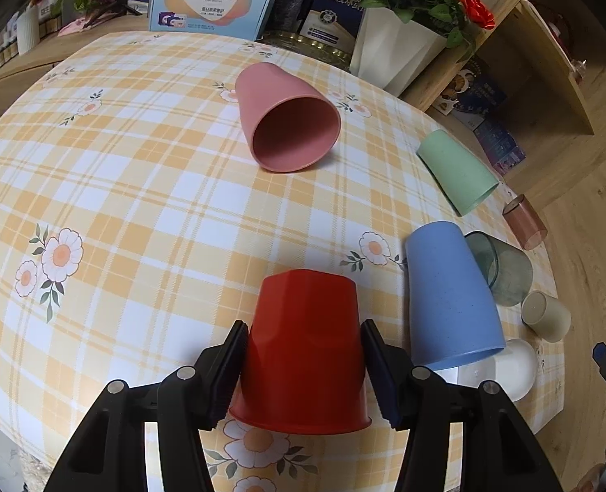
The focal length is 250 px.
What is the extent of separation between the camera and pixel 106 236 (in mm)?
129

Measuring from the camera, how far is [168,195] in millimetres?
159

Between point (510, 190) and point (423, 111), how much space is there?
13.35 inches

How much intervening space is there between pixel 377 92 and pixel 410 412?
468 mm

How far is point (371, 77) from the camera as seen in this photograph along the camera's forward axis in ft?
1.320

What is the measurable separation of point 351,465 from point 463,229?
29.0 centimetres

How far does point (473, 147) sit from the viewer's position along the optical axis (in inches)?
22.00

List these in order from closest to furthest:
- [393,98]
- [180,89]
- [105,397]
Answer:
[105,397], [180,89], [393,98]

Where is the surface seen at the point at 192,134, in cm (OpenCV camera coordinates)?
(-9.6, -9.8, 19.1)

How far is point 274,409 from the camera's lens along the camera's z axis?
78 millimetres

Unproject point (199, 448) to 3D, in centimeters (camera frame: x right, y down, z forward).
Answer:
(-2.7, 5.2, 4.6)

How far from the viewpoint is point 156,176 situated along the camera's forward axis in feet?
0.530

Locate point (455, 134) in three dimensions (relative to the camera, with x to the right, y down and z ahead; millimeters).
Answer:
(396, -297, 529)

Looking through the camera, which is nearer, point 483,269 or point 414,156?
point 483,269

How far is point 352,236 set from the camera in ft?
0.652

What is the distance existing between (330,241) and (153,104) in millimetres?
221

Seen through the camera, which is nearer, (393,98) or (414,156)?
(414,156)

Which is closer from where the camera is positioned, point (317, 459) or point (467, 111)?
point (317, 459)

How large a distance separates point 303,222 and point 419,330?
0.372 feet

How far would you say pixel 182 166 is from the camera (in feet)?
0.568

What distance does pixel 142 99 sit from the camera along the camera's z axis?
192 millimetres

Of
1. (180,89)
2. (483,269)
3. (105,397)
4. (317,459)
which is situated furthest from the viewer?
(180,89)

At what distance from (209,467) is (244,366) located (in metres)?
0.077
